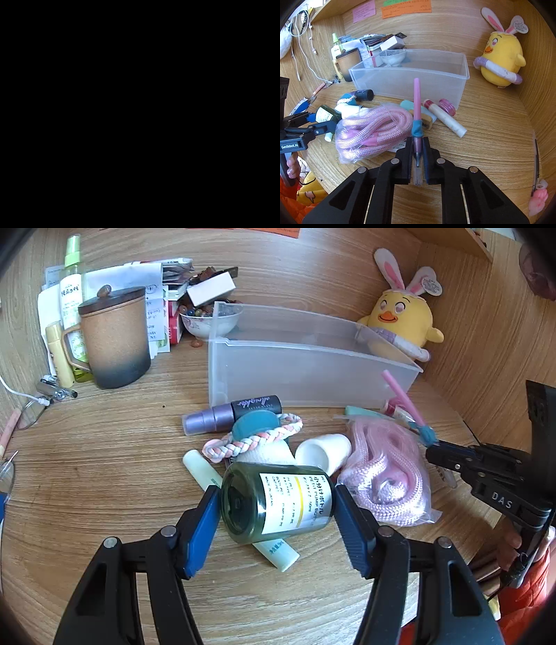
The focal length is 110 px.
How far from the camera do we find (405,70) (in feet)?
0.537

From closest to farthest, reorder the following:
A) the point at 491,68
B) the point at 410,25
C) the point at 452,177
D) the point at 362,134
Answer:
the point at 452,177, the point at 362,134, the point at 491,68, the point at 410,25

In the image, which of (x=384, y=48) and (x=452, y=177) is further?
(x=384, y=48)

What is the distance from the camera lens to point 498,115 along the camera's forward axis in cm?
17.4

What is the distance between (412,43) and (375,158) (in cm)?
41.3

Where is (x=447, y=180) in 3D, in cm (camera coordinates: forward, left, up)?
(5.4, -1.9, -4.0)

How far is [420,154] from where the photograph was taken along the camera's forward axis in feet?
0.336

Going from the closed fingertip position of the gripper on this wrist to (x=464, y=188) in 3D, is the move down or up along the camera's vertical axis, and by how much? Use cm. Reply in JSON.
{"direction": "down", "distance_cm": 1.7}

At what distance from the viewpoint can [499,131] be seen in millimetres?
149

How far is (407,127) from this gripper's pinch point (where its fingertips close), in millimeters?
23

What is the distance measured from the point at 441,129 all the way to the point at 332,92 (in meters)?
0.384

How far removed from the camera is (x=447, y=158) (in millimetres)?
131

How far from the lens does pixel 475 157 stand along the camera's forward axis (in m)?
0.126

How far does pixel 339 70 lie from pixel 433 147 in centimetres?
45.2

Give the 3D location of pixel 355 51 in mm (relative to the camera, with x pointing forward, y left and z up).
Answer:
(274, 207, 216)

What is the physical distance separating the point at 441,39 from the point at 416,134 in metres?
0.371

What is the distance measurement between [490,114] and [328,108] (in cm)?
32.0

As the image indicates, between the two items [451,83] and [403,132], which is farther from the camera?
[451,83]

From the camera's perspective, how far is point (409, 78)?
6.82 inches

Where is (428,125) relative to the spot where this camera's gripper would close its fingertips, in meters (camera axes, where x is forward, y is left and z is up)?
(0.025, -0.017, 0.020)

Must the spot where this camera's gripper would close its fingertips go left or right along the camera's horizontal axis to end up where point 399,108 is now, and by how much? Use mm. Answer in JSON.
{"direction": "left", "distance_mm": 27}

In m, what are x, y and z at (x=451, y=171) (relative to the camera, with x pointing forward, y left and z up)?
(0.061, -0.024, -0.038)

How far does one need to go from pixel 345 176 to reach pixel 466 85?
322mm

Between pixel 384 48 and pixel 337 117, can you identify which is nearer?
pixel 337 117

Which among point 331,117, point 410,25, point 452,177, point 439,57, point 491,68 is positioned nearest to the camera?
point 452,177

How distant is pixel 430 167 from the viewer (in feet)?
0.229

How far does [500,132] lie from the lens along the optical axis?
0.479ft
